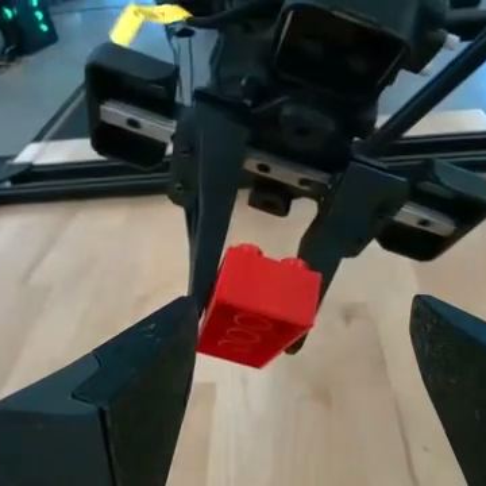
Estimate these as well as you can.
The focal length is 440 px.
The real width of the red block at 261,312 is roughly 0.032 m.
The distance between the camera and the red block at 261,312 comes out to 0.132 m.
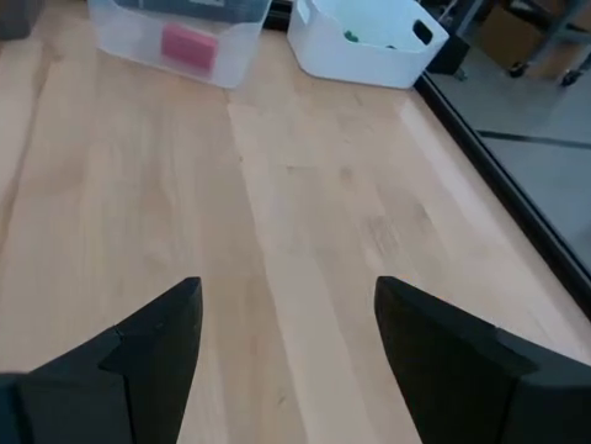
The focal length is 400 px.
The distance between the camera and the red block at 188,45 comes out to 0.419 m.
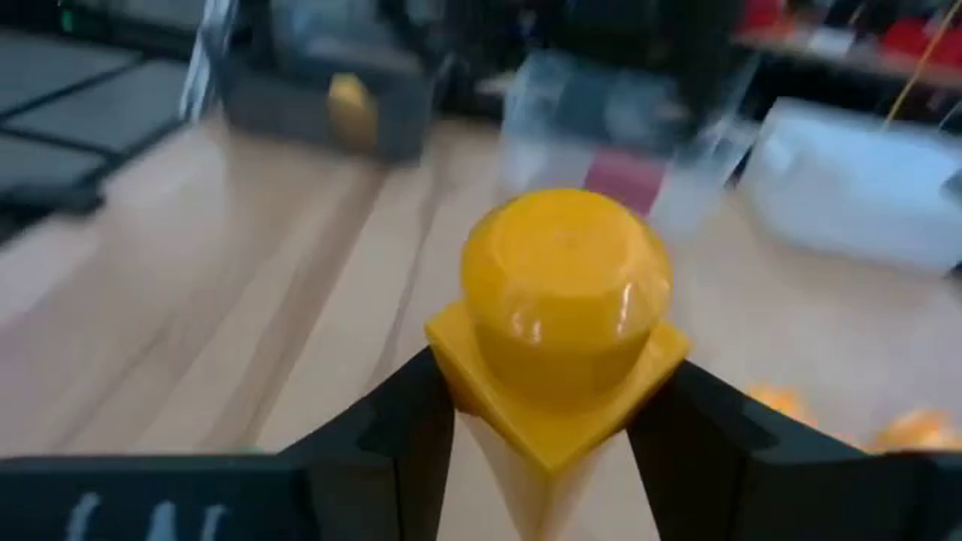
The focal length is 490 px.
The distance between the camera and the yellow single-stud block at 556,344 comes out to 0.065 m.
